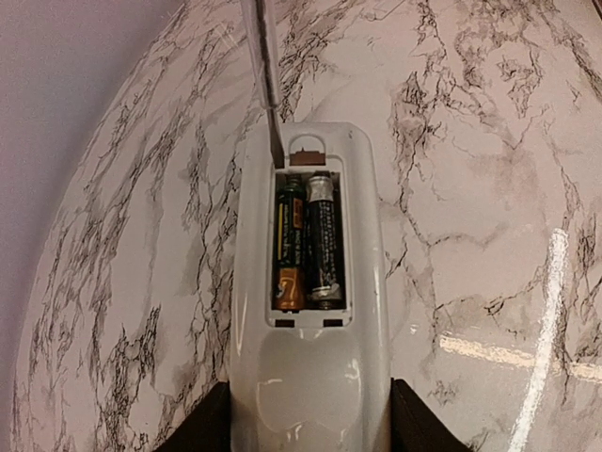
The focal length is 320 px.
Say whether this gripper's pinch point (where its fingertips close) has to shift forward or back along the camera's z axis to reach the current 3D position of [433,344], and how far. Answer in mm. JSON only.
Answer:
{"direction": "forward", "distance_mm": 81}

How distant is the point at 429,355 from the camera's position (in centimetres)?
17.3

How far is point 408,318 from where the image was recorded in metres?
0.185

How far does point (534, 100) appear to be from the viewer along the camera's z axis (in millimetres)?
197

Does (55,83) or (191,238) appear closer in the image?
(191,238)

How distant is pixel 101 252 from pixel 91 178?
0.143 meters

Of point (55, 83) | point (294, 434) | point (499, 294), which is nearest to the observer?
point (294, 434)

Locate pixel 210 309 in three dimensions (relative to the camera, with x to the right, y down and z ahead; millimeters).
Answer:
(-76, 60, 239)

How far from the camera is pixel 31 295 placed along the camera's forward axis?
0.370m

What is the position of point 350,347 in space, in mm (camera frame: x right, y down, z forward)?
(12, 32, 83)

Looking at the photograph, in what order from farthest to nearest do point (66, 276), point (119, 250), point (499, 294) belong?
point (66, 276), point (119, 250), point (499, 294)

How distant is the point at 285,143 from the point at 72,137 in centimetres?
52.4

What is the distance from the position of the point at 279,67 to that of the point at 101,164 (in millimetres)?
291

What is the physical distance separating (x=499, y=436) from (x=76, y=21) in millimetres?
740

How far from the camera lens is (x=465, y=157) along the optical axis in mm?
205

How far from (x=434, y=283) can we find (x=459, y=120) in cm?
12.8

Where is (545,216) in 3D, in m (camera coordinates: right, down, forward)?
(0.159, -0.011, 0.171)

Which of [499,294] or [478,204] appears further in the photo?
[478,204]

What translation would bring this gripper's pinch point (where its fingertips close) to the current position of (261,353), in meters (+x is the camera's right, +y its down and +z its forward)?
(-0.014, -0.020, -0.010)

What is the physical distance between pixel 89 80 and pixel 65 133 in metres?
0.104

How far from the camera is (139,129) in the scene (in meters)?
0.372

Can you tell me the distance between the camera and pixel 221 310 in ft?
0.770

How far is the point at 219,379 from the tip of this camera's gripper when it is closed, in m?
0.152

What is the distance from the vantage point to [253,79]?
0.316 meters

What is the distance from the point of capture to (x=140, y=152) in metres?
0.351

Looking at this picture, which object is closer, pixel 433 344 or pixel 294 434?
pixel 294 434

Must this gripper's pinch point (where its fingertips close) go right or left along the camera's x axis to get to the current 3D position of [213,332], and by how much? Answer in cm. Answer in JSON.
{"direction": "left", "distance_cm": 7.3}
